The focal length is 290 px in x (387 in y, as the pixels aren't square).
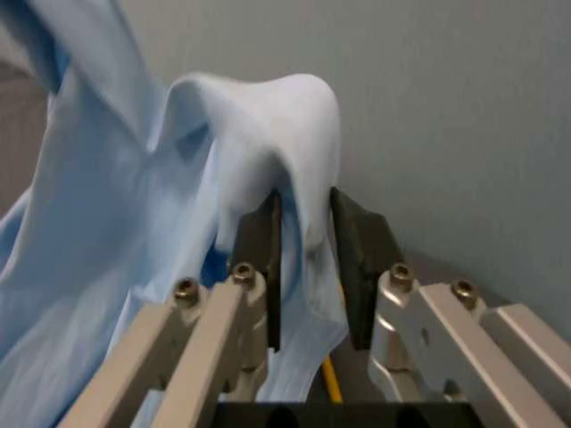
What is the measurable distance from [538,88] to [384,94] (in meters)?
0.144

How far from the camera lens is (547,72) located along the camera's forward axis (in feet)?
0.887

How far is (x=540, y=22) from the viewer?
0.257 m

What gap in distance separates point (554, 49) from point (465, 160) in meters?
0.106

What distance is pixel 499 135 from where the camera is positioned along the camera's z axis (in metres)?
0.312

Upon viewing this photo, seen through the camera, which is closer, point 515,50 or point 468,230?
point 515,50

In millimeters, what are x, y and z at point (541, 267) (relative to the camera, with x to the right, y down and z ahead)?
(324, 49, 360)

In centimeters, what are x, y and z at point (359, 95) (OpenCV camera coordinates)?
(9.4, -11.2, 35.8)

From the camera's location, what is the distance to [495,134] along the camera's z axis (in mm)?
313

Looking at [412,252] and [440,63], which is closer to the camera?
[440,63]

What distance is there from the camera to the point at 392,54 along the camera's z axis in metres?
0.320

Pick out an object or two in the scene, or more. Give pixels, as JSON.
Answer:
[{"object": "shirt", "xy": [179, 196]}]

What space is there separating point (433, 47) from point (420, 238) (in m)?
0.198

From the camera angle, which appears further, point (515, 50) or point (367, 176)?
point (367, 176)

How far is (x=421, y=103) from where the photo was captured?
33.1 centimetres

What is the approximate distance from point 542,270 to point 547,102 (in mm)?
171

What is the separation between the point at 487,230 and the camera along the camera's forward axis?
1.206ft

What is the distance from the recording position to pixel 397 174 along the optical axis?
0.385 meters
